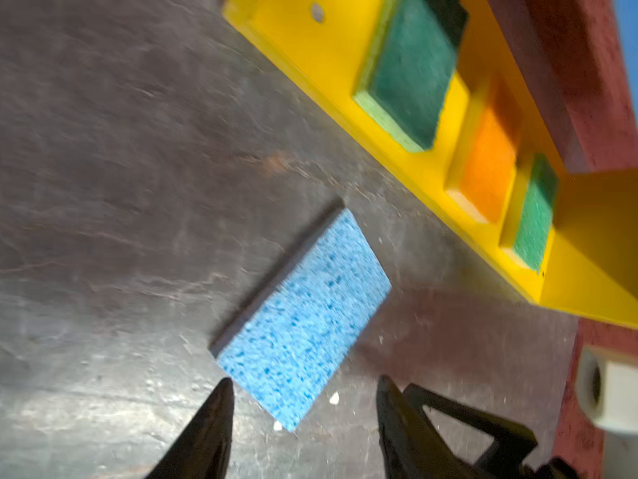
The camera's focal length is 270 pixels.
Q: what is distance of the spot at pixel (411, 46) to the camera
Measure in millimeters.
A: 184 mm
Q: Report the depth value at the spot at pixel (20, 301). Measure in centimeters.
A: 10.5 cm
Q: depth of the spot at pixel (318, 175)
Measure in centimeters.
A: 18.7 cm
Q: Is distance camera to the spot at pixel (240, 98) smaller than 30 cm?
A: yes
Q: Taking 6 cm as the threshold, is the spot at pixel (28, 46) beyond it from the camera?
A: yes
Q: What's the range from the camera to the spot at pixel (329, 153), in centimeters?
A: 19.1 cm
